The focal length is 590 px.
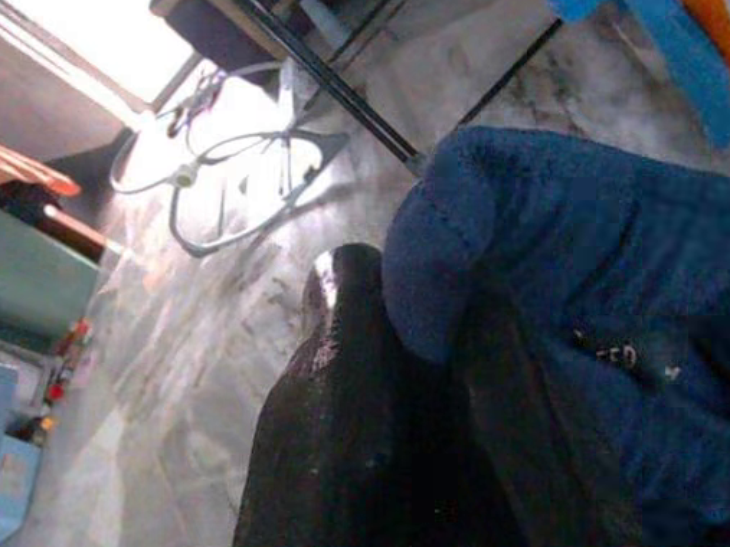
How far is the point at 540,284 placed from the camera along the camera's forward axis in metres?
0.09

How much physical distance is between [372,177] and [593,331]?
1.32 m

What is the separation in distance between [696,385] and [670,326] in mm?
12

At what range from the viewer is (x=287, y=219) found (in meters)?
1.56

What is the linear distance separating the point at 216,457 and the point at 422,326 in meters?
1.31

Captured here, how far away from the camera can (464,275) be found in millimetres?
66

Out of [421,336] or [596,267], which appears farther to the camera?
[596,267]

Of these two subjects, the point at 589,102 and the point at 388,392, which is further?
the point at 589,102

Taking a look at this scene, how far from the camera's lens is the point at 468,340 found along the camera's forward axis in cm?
6.4

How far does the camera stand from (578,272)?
0.09 meters

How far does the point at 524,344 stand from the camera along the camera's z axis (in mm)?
62

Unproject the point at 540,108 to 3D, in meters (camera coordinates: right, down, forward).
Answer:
(0.347, -0.327, 1.127)

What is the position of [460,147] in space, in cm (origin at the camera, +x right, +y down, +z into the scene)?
(1.1, -1.5, 6.9)

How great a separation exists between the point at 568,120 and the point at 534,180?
1.09 m

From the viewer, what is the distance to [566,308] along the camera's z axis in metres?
0.10

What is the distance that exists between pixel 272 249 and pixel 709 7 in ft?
3.60

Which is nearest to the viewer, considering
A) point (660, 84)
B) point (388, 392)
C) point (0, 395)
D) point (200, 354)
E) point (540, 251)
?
point (388, 392)

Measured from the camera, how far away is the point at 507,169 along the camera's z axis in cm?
7.4

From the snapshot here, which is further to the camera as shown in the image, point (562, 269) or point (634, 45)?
point (634, 45)

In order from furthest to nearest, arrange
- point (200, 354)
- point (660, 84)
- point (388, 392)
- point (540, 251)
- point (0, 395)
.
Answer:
point (200, 354) > point (660, 84) > point (0, 395) > point (540, 251) > point (388, 392)

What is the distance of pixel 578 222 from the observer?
8.6cm

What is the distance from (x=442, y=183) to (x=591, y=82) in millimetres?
1143

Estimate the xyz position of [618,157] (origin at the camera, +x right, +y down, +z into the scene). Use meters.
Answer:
(0.038, -0.017, 0.086)
